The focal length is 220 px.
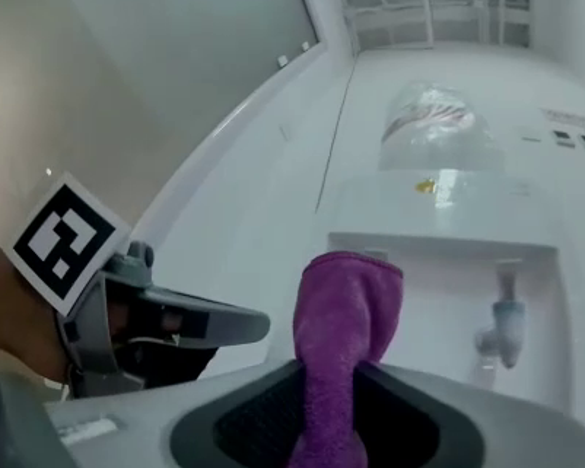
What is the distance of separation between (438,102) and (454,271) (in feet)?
1.337

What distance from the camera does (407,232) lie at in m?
0.201

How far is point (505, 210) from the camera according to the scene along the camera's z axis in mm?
164

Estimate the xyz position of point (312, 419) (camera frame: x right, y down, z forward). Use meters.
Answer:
(0.006, 0.083, 0.080)

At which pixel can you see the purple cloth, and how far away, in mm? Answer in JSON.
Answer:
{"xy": [343, 312], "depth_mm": 100}

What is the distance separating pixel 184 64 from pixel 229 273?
0.690m

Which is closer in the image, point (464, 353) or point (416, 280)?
point (464, 353)

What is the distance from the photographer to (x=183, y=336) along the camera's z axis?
0.138m

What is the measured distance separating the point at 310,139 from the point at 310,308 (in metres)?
0.982

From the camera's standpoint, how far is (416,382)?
62 millimetres

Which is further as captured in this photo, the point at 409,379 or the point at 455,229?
the point at 455,229

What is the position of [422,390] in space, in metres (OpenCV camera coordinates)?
(0.042, 0.053, 0.056)

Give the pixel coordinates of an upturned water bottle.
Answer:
(434, 117)

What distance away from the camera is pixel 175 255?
59.3 centimetres

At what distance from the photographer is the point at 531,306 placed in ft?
0.421

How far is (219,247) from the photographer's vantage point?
70.7cm

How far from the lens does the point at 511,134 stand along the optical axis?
21.07 inches

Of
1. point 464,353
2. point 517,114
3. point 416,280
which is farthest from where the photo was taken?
point 517,114

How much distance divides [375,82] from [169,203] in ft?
4.324
